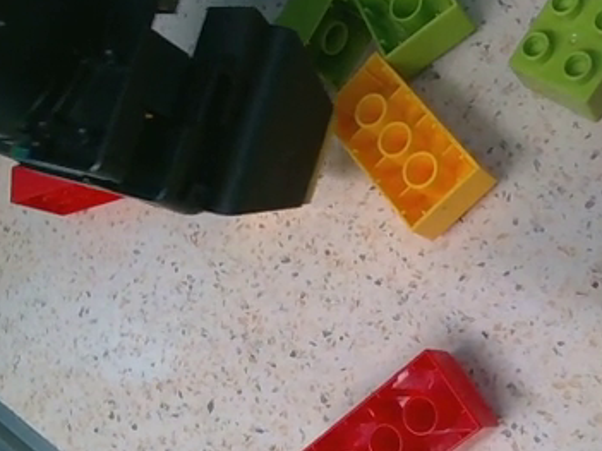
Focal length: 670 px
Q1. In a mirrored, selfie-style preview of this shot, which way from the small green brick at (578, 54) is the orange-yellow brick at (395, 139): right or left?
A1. Right

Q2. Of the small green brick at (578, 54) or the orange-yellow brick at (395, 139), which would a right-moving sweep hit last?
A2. The small green brick

